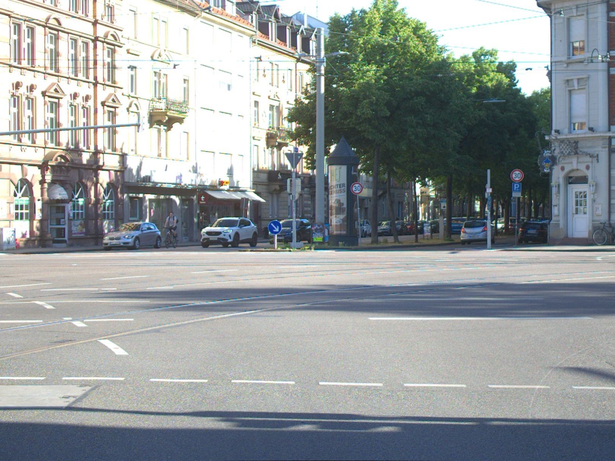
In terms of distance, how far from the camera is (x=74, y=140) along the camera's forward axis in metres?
69.7

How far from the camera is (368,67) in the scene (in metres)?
67.3

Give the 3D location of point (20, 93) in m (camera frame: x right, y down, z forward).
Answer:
(-14.01, -6.67, 64.44)

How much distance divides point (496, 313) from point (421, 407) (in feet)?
27.1

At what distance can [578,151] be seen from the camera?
5901 centimetres

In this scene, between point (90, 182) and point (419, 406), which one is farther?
point (90, 182)

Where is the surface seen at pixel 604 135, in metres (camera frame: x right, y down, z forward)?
(13.00, -4.16, 57.58)

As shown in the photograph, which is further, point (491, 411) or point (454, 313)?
point (454, 313)

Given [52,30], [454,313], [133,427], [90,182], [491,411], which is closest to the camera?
[133,427]

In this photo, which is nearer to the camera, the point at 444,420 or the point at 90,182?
the point at 444,420

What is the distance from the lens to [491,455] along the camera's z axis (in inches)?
316

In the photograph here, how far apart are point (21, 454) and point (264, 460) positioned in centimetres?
143

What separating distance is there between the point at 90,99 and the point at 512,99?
82.4 ft

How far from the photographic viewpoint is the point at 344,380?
11.2 metres

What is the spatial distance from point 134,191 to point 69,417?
68235 millimetres

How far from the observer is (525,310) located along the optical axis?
739 inches

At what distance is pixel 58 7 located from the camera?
6809cm

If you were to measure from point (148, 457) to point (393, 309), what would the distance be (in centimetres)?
1082

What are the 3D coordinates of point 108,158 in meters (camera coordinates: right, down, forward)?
(-11.11, -4.03, 73.68)

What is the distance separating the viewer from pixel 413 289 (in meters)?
22.5

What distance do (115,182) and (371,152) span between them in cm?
1445

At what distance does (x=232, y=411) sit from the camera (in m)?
9.33

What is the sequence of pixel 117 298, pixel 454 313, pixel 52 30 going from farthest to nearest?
1. pixel 52 30
2. pixel 117 298
3. pixel 454 313
